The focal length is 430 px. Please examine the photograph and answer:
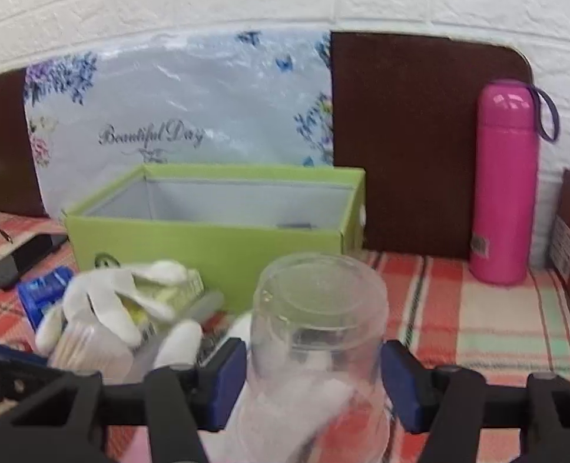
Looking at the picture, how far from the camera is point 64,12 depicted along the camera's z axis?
1.754ft

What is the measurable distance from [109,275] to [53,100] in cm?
38.6

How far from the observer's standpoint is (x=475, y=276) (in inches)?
16.29

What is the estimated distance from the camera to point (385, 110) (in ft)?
1.436

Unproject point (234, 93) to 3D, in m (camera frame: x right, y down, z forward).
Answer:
(-0.058, -0.157, 0.481)

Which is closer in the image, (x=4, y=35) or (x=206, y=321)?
(x=206, y=321)

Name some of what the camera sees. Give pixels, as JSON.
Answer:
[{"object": "clear plastic cup", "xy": [318, 360]}]

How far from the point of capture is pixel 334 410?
0.116 m

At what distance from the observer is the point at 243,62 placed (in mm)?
465

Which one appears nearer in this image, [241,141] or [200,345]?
[200,345]

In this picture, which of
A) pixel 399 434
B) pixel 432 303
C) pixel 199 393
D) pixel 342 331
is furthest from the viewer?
pixel 432 303

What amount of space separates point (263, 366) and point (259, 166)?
0.381m

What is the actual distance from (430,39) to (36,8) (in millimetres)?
584

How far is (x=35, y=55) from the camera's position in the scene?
579mm

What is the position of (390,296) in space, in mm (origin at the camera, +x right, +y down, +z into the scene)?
(97, 60, 395)

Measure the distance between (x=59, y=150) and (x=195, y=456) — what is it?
2.125ft

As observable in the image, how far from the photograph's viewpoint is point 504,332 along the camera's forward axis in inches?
12.94

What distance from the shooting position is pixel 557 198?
0.426 meters
